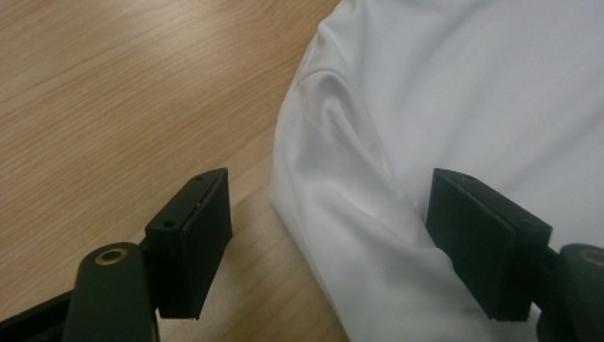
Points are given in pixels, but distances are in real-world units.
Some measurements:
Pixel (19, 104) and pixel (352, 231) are 15 centimeters apart.
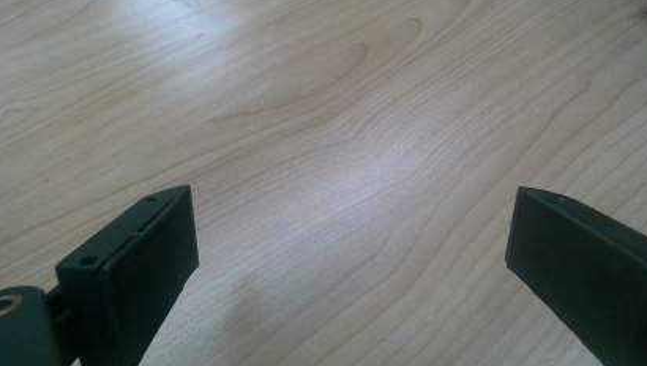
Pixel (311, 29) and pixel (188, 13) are 7 centimeters apart.
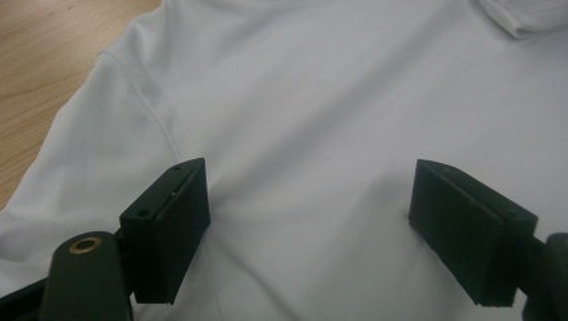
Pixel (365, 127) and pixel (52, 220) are 13 centimeters apart.
